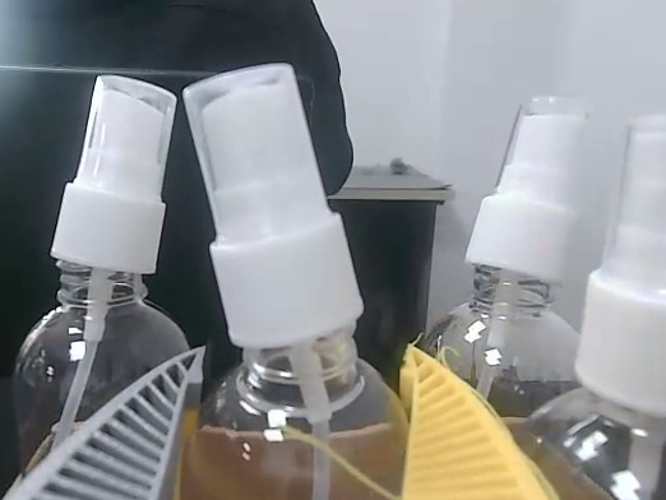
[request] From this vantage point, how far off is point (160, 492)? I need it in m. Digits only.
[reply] 0.086
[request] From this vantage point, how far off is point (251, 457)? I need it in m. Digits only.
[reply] 0.104
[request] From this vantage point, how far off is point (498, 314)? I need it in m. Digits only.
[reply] 0.146
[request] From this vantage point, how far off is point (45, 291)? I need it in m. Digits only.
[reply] 0.495
